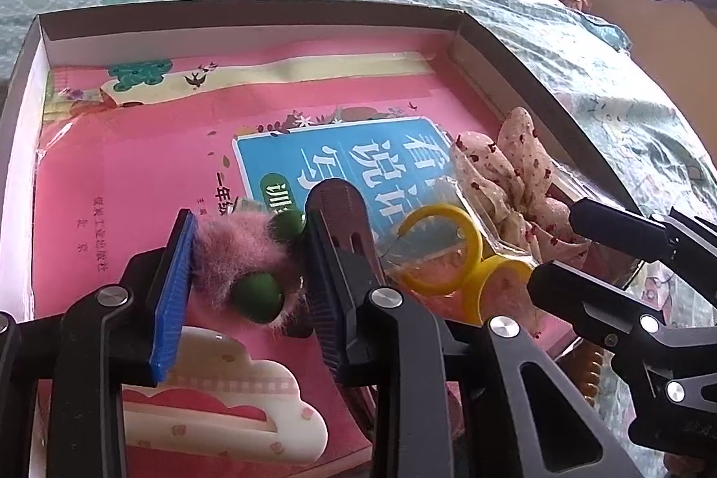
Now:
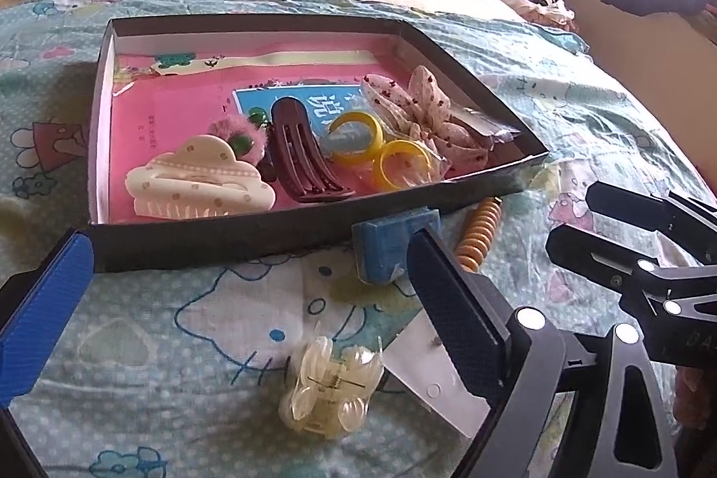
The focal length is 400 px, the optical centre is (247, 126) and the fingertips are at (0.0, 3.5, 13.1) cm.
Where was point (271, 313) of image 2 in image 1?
out of view
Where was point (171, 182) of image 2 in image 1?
[134, 417]
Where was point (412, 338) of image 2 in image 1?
out of view
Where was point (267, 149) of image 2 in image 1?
[300, 281]
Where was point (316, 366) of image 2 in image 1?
out of view
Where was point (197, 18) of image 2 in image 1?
[176, 7]
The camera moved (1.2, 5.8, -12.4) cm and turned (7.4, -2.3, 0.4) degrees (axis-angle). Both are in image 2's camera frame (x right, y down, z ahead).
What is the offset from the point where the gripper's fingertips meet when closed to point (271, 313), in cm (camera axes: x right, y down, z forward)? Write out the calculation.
Match in image 1: out of view, so can't triangulate
Depth by eye ≈ 16.8 cm
Right of the camera ≈ 1.1 cm
Down from the camera ≈ 8.5 cm
Offset = (right, down, depth) − fingertips = (1.1, 8.5, 16.8) − (0.0, 3.5, 13.1) = (1.1, 5.0, 3.7) cm
Is that point where the fingertips would close? no
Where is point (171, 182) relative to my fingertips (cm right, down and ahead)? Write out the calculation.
Match in image 1: (134, 417)
Lens distortion: too large to triangulate
Depth by eye ≈ 19.6 cm
Right of the camera = (x − centre x) × depth / focal length = (171 − 247) × 19.6 / 400 = -3.7 cm
Down from the camera = (y − centre y) × depth / focal length = (182 − 126) × 19.6 / 400 = 2.7 cm
Offset = (right, down, depth) − fingertips = (-3.7, 2.7, 19.6) − (0.0, 3.5, 13.1) = (-3.7, -0.8, 6.5) cm
Is that point where the fingertips would close? no
